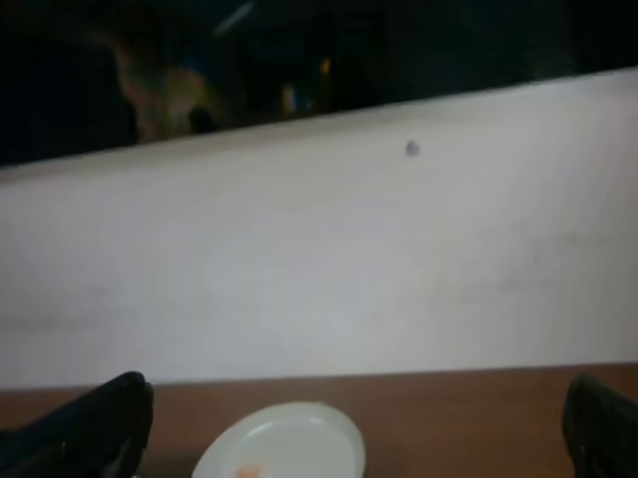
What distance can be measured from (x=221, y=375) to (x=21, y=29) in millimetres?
588

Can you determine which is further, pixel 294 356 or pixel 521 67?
pixel 294 356

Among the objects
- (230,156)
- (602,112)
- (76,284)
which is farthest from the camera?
(76,284)

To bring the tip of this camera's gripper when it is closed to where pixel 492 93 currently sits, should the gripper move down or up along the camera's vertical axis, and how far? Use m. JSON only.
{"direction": "up", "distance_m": 0.213}

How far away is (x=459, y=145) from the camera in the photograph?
53.7cm

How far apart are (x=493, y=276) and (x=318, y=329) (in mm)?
267

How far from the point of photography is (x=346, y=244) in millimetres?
609

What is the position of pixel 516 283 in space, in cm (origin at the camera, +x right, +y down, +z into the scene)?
(26.8, 6.1, 56.4)

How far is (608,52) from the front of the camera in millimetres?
467

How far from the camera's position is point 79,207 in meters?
0.701

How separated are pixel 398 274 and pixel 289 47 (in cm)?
33.5

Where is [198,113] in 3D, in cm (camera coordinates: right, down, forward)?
(-16.5, -17.4, 61.2)

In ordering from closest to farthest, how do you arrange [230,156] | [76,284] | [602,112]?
[602,112] < [230,156] < [76,284]

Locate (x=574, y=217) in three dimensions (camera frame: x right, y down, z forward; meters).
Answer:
(0.327, -0.028, 0.523)

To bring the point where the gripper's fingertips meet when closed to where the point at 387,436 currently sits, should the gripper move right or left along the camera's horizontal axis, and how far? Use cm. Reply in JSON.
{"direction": "right", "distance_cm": 7.5}

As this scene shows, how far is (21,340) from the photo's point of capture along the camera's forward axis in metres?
0.805

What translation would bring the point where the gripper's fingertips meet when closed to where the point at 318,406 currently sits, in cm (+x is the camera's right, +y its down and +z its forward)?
(-0.8, 17.5, 44.3)

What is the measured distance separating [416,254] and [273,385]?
30.2 cm

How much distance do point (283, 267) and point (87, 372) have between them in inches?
16.91

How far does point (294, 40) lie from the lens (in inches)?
21.80

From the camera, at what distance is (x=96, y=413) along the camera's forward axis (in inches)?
3.14

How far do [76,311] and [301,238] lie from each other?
1.388 ft

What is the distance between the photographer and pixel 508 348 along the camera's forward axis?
1.938ft

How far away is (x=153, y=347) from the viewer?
0.739m

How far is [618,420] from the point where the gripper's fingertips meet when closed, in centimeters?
5.1

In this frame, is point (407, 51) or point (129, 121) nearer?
point (407, 51)

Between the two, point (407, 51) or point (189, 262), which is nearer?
point (407, 51)
